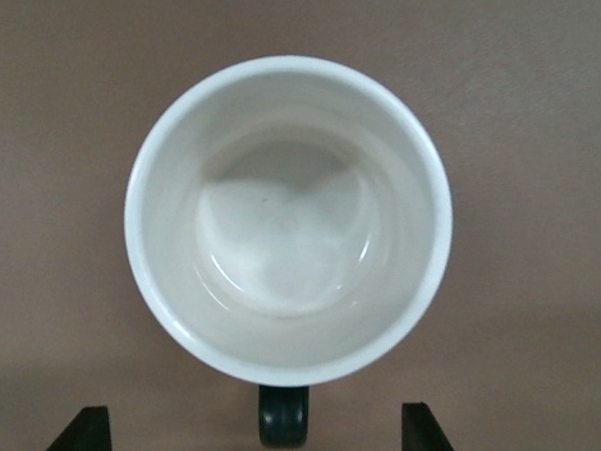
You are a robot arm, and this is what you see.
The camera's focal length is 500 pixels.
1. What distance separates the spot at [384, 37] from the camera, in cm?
23.0 cm
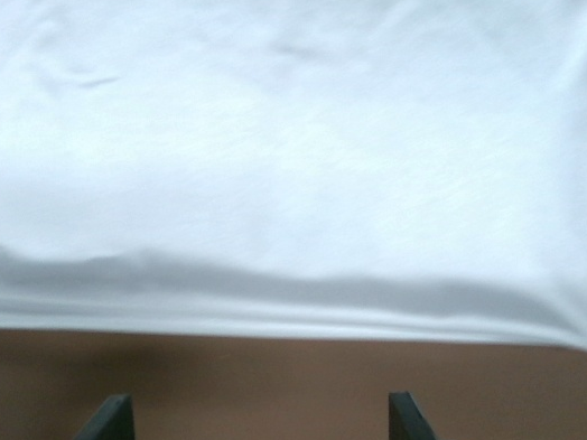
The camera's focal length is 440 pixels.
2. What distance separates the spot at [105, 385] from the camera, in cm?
31.6 cm
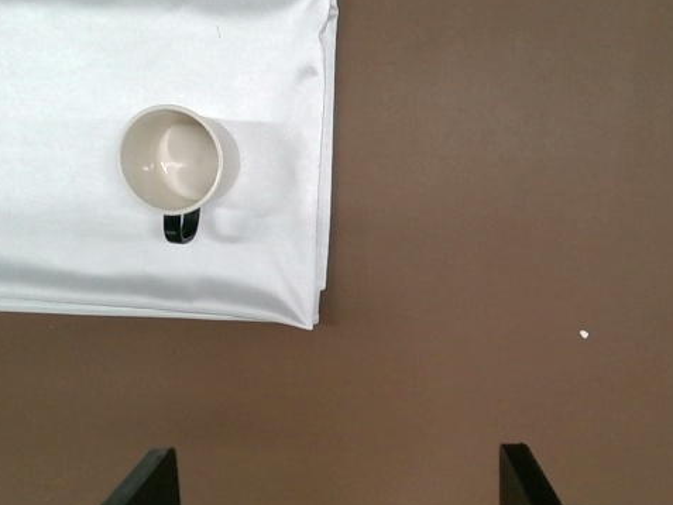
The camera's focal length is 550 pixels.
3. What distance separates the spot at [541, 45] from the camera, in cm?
52.7 cm
